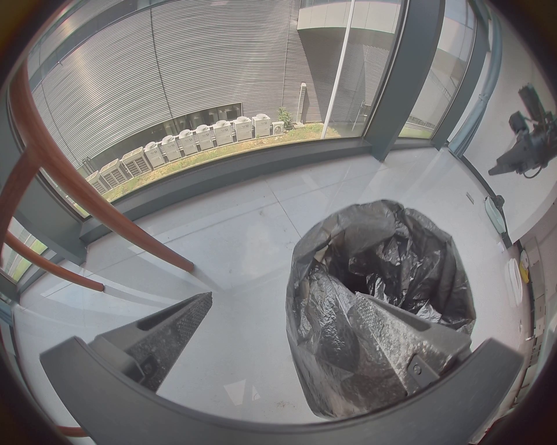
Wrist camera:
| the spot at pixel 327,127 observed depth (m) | 0.593 |
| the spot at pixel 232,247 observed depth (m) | 0.393 |
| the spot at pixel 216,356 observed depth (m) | 0.249 |
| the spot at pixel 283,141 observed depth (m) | 0.566 |
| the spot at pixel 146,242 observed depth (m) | 0.195 |
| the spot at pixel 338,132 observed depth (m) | 0.636 |
